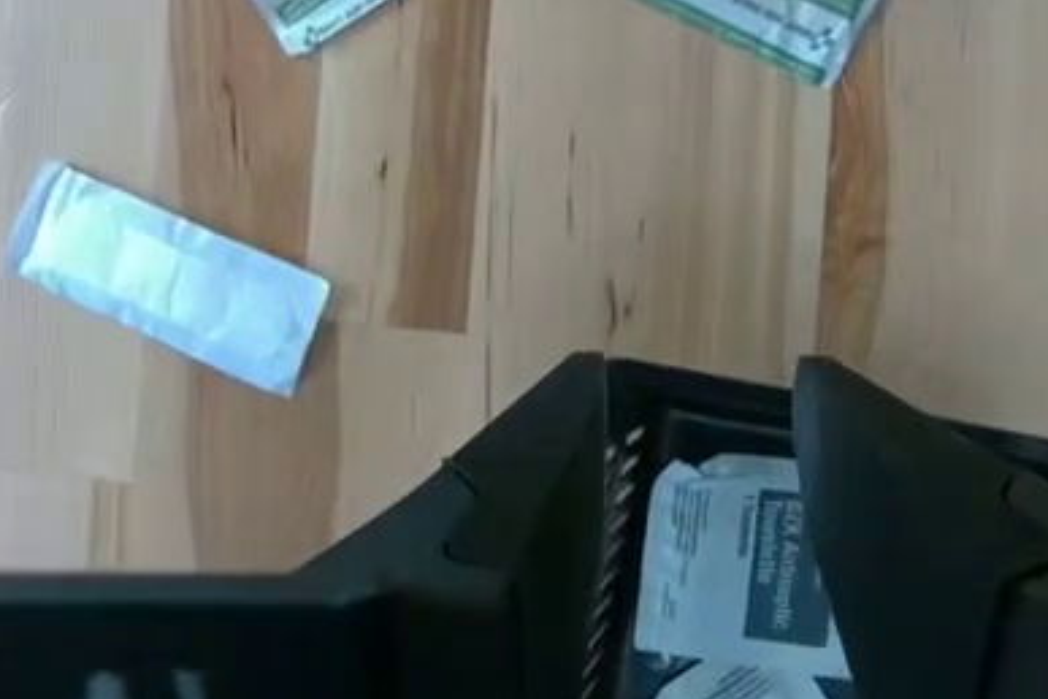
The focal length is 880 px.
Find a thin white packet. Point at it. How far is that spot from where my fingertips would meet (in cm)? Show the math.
Where the fingertips would meet: at (713, 408), depth ≈ 11.0 cm
Thin white packet: at (196, 288), depth ≈ 23.1 cm
Ahead = object depth - fingertip depth = 23.1 - 11.0 = 12.1 cm
Right of the fingertips ≈ -12.5 cm
Down from the fingertips ≈ -1.0 cm
Straight-line distance = √(ahead² + right² + down²) = √(12.1² + (-12.5)² + (-1.0)²) = 17.4 cm
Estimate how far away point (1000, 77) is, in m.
0.215
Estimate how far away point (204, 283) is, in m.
0.231
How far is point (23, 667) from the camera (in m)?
0.035
